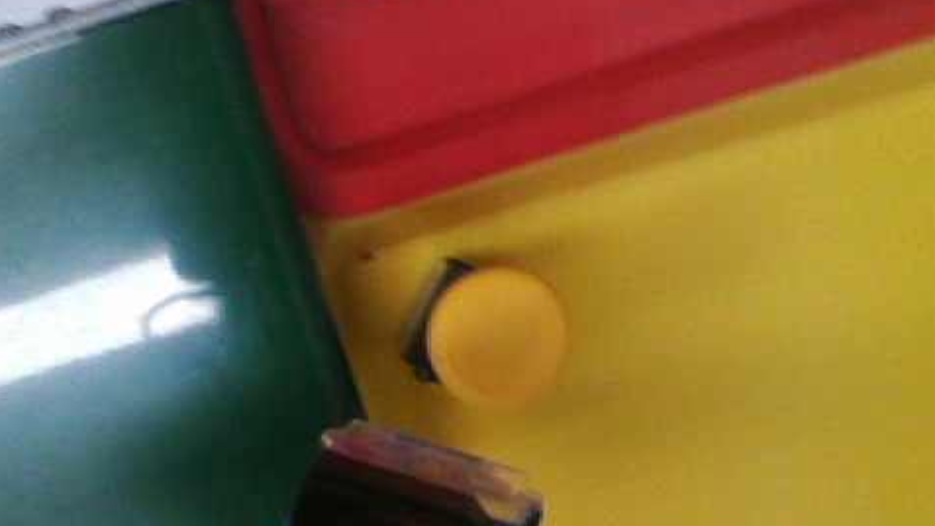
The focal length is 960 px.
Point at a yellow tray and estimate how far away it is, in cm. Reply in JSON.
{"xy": [743, 444], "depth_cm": 33.9}
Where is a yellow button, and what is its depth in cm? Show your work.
Position in the image: (496, 324)
Edge pixels: (428, 336), (567, 336)
Size in the image = 567 − 428 = 139 px
Physical size ≈ 3.7 cm
Distance from the camera = focal length × physical size ÷ size in the image = 960 × 3.7 ÷ 139 = 25.6 cm
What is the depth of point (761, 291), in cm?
33.4
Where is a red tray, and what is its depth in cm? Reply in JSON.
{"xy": [526, 36], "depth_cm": 32.2}
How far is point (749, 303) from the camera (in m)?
0.335
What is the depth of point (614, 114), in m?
0.297
